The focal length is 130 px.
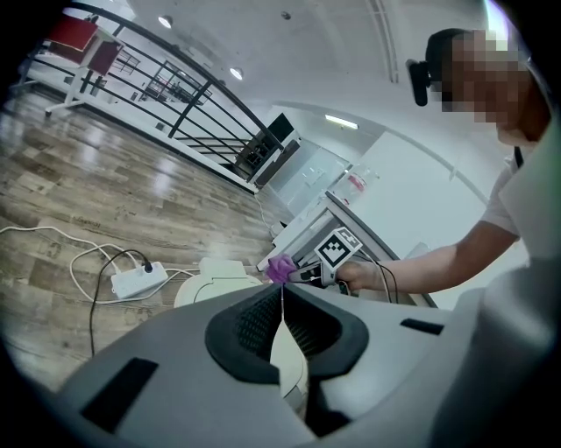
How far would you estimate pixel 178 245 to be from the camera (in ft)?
1.989

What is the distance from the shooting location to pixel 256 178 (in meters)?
2.440

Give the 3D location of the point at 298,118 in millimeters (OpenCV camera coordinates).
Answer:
(634, -3766, 4194)

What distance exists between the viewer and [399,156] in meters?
1.190

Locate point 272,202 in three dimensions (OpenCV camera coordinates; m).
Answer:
(-0.215, -0.414, 3.098)

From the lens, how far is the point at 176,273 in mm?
492

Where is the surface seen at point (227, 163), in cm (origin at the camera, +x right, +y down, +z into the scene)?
(-138.8, -147.3, 314.3)

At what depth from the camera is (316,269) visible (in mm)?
291

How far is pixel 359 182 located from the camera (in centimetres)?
116.8

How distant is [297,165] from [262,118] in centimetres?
203.2

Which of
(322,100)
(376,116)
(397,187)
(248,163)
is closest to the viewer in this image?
(397,187)

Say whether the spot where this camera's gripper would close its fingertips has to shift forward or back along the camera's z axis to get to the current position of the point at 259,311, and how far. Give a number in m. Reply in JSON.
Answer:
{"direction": "back", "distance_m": 0.033}

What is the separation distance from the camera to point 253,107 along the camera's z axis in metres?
3.795

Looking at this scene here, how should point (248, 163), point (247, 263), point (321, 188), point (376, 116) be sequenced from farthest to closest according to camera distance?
point (321, 188), point (248, 163), point (376, 116), point (247, 263)

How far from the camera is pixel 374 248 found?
57.3 cm

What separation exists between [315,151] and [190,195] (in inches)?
174.86

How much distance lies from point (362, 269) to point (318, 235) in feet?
3.509

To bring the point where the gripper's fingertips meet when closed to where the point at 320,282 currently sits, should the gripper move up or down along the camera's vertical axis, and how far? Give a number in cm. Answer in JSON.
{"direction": "down", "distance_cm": 9.2}

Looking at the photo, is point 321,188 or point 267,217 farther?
point 321,188

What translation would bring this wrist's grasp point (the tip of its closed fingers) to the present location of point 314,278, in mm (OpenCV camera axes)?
(69, 85, 182)

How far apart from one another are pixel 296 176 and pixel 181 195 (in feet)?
13.192

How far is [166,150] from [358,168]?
2.148 metres

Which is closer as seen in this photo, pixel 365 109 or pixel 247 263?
pixel 247 263

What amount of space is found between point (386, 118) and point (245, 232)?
2.435 m

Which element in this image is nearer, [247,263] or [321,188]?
[247,263]

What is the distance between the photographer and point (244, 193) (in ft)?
6.957

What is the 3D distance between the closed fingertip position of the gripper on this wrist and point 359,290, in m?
0.238
